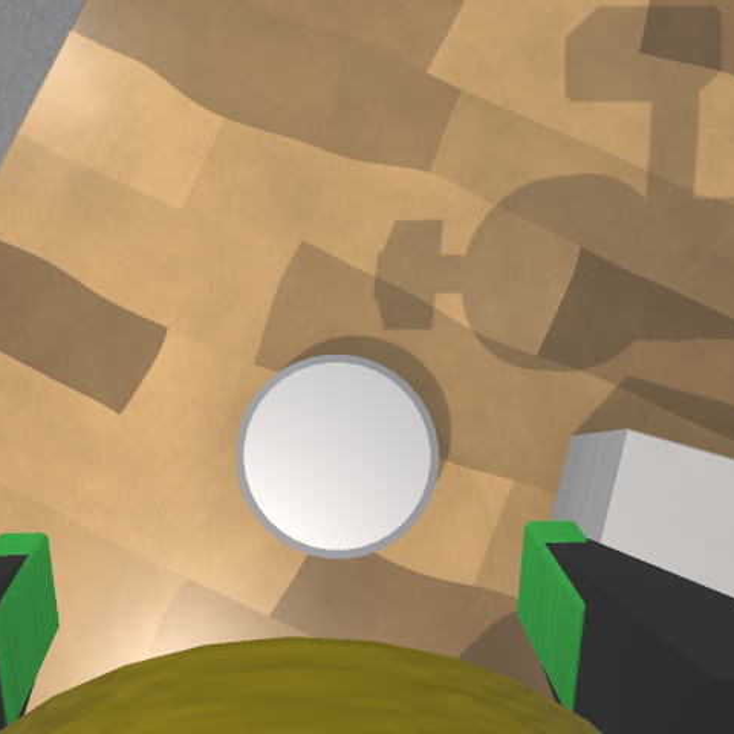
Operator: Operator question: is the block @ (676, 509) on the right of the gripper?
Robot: Yes.
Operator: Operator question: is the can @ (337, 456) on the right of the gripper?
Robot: Yes.
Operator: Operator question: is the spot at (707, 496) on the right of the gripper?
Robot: Yes.
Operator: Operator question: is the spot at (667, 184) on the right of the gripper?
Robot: Yes.
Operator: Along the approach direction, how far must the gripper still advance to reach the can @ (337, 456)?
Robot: ~181 mm.
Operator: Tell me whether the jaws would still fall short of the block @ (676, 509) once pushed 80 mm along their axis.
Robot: Yes.
